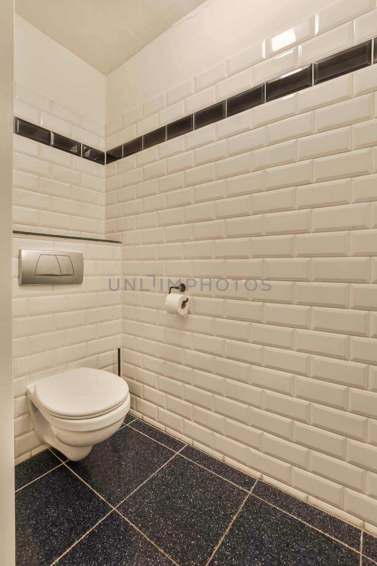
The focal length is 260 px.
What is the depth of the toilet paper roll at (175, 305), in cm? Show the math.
Opposite edges: (164, 304), (189, 304)
Real size ~ 14.2 cm
Apparent size = 189 - 164 = 25 px
Depth = focal length * real size / apparent size = 260 * 14.2 / 25 = 147.7 cm
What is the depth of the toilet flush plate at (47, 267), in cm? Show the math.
Opposite edges: (19, 267), (83, 267)
Real size ~ 38.8 cm
Apparent size = 83 - 19 = 64 px
Depth = focal length * real size / apparent size = 260 * 38.8 / 64 = 157.6 cm
